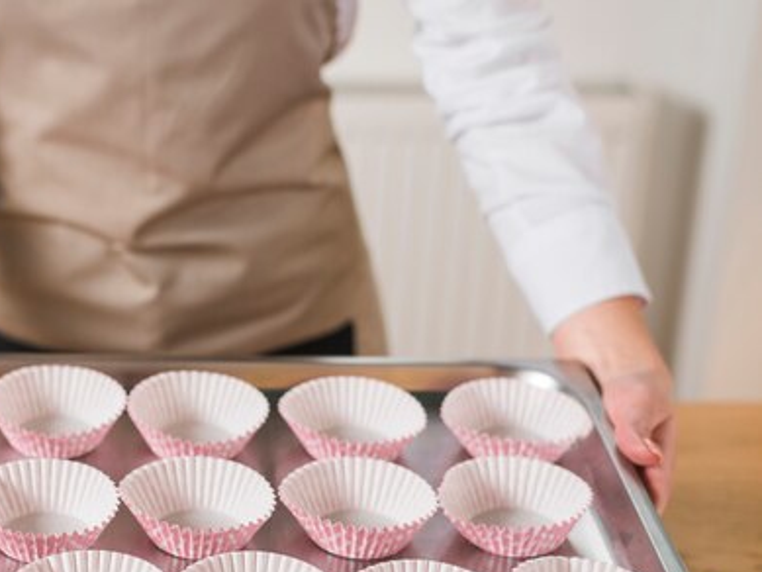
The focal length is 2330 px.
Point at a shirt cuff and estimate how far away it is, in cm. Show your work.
Location: (571, 261)
Opposite edges: (502, 249), (641, 271)
Span in pixels = √((641 - 502)² + (271 - 249)²) = 141 px
Actual span ≈ 8.1 cm
Distance = focal length · actual span / span in pixels = 2330 · 8.1 / 141 = 133.9 cm
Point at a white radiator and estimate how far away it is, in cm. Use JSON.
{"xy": [386, 189], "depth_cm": 214.9}
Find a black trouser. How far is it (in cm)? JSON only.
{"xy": [304, 347], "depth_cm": 156.3}
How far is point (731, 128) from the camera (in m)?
2.085
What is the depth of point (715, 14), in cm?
208.2
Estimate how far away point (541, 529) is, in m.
1.217
